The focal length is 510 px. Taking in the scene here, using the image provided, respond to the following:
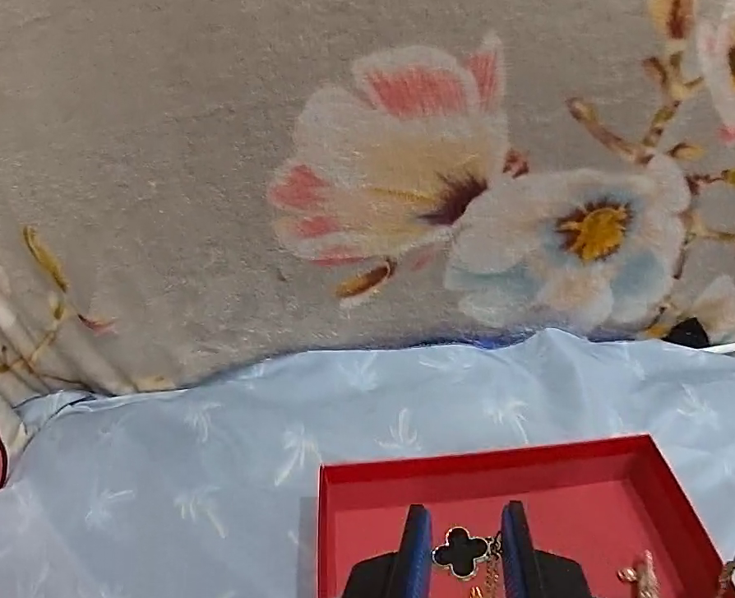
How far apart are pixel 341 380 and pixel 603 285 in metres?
0.256

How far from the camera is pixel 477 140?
349 millimetres

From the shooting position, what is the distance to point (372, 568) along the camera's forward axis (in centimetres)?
9.0

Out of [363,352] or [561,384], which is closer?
[561,384]

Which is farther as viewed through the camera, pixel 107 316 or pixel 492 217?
pixel 107 316

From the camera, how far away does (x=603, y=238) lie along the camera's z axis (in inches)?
15.68

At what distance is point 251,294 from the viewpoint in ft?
1.413

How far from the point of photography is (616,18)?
28.0 cm

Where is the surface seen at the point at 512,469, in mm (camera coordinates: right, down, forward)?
(100, 118, 328)

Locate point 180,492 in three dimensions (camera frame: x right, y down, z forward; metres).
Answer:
(-0.149, 0.139, 0.349)

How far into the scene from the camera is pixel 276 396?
43.4 cm

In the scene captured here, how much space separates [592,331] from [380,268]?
0.737 ft

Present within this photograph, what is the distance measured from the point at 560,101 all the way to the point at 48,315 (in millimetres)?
474

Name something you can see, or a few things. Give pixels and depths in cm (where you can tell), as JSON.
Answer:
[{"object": "black clover necklace", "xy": [462, 552]}, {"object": "red tray", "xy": [680, 502], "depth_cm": 26.6}]

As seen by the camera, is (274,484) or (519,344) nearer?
(274,484)

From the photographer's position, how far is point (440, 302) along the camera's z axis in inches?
17.57

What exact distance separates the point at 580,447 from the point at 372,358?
0.208 m

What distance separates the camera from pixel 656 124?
325 millimetres
